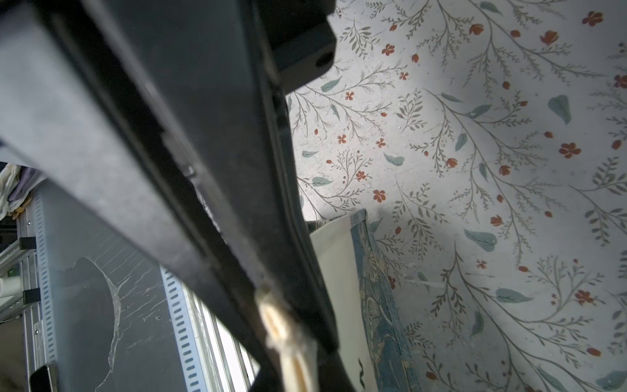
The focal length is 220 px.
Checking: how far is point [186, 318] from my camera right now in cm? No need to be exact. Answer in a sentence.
The camera is 38 cm from point [186, 318].
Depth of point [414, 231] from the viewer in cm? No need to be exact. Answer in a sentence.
It's 28 cm away.
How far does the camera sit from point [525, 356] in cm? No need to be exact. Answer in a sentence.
Its depth is about 23 cm.
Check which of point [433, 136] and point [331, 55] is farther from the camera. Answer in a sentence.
The farther one is point [433, 136].
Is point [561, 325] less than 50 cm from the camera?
yep
